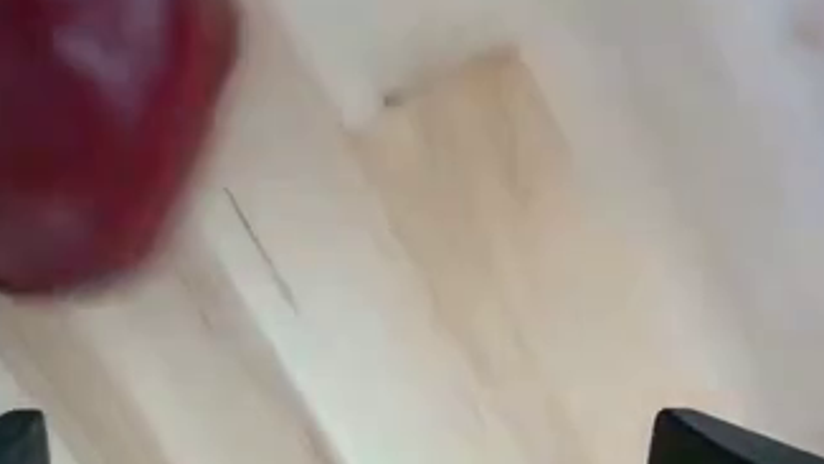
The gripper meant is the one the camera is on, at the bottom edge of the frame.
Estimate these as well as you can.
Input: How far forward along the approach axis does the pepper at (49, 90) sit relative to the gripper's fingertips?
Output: 0.065 m
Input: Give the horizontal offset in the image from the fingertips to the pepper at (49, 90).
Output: left by 0.057 m
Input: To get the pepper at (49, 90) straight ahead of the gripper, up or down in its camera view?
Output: up
